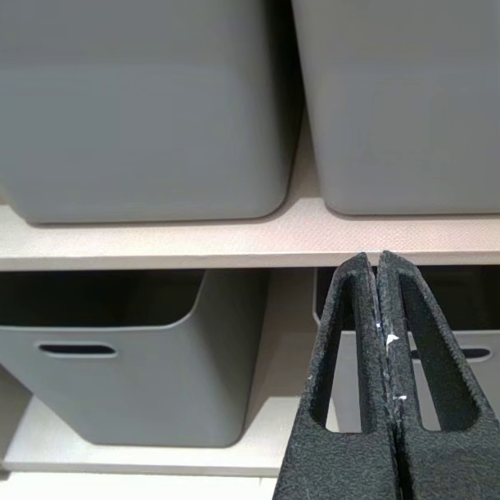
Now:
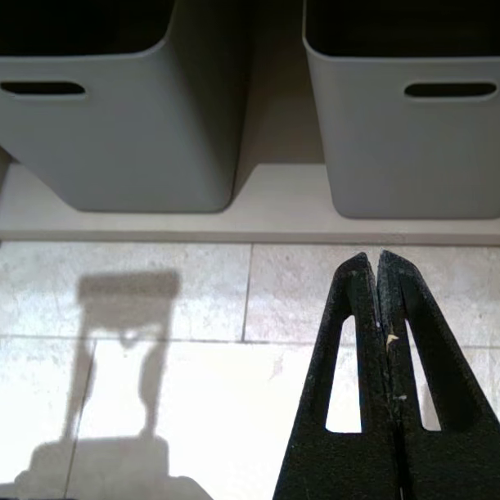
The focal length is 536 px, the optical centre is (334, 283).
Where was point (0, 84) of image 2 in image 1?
[40, 346]
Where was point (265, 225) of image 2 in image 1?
[274, 459]
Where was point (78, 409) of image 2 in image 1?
out of view
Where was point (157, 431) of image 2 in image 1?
out of view
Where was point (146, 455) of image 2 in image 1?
out of view
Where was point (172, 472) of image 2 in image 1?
out of view
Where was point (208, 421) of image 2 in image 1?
out of view
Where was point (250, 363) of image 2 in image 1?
out of view
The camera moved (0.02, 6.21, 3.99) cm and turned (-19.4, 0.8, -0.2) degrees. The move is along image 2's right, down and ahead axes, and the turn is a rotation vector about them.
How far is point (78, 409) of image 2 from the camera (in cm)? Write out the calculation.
Same point in image 1: out of view, so can't triangulate
Depth by eye ≈ 66.1 cm
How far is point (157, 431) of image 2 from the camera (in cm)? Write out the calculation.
Same point in image 1: out of view, so can't triangulate
Depth by eye ≈ 64.7 cm
